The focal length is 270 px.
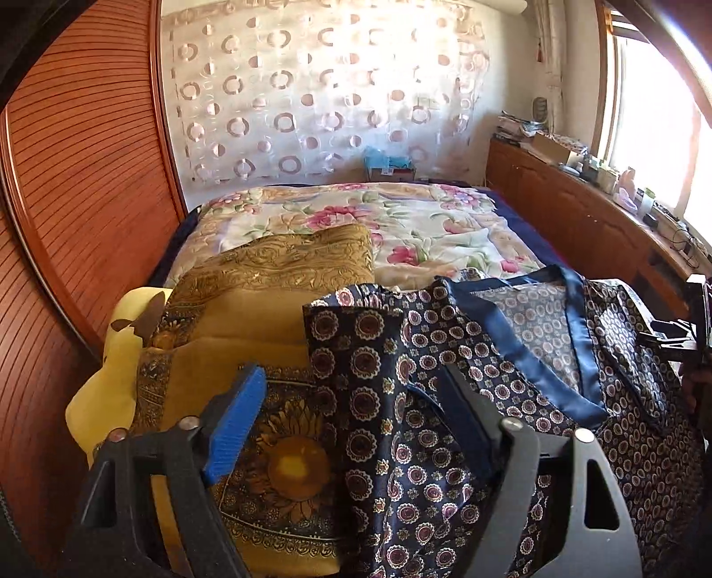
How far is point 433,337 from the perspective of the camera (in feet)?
0.771

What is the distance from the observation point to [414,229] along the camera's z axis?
93.3cm

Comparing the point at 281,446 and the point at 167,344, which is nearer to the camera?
the point at 281,446

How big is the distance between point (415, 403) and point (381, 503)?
10.4cm

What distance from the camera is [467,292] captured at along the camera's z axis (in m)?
0.266

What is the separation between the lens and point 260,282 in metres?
0.204

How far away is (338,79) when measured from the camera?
4.345 ft

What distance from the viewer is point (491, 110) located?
1480 mm

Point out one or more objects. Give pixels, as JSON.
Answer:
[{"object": "yellow cushion", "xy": [107, 382]}, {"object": "window", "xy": [659, 142]}]

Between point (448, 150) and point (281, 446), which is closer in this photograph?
point (281, 446)

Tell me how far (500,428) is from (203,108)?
2050 mm

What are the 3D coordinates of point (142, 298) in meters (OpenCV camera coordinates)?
(-0.333, -0.001, 0.346)

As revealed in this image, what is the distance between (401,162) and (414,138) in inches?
9.03

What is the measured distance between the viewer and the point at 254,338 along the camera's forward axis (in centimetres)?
16.4

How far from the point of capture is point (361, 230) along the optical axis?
262 mm

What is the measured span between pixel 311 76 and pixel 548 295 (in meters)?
1.784

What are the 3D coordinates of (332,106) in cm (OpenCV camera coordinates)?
(-11.5, -124.4, 144.8)

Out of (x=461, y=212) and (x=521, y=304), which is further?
(x=461, y=212)
